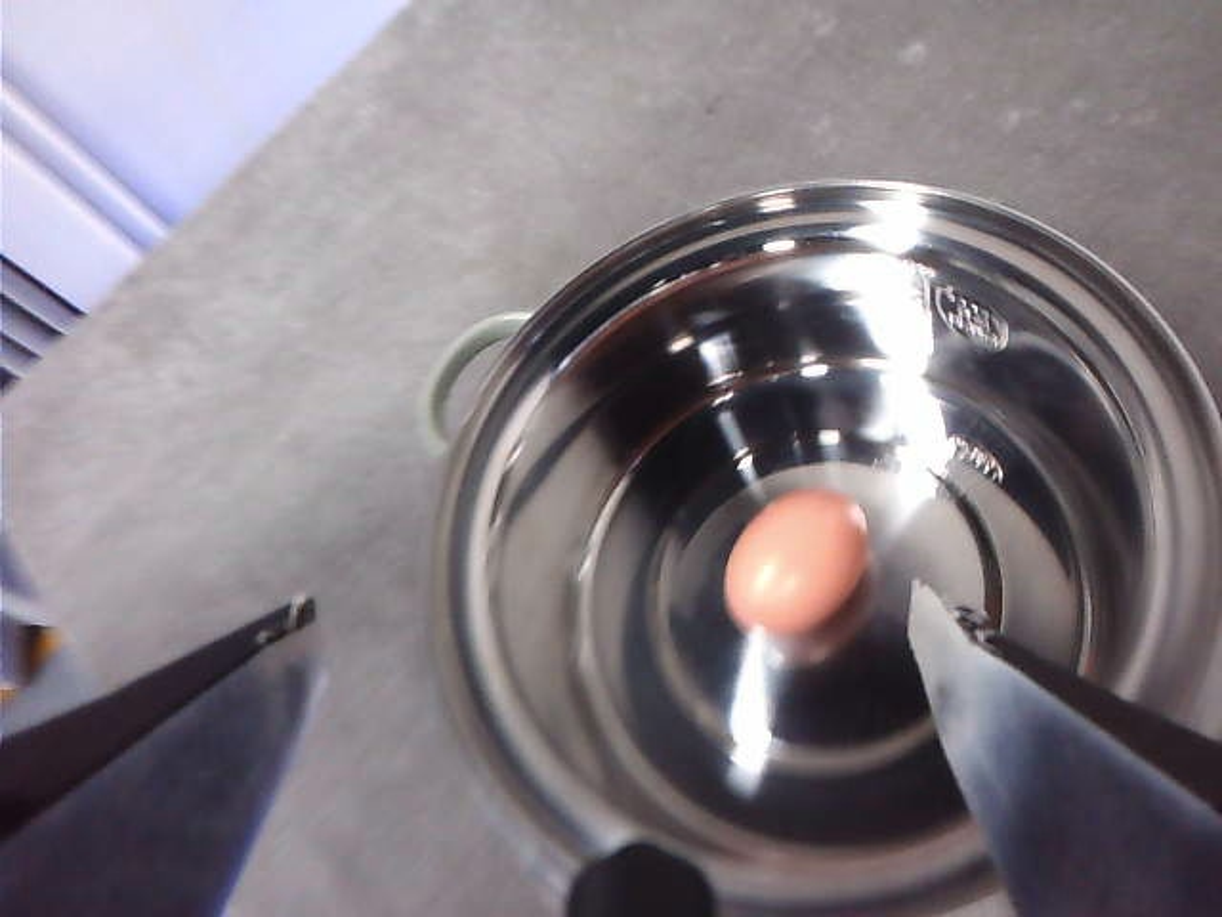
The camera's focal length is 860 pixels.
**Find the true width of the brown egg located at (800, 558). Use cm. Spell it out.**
five centimetres

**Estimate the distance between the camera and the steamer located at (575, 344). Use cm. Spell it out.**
thirty-two centimetres

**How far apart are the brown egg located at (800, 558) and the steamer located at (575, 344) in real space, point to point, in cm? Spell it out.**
eleven centimetres

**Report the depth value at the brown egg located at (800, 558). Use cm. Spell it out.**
thirty centimetres

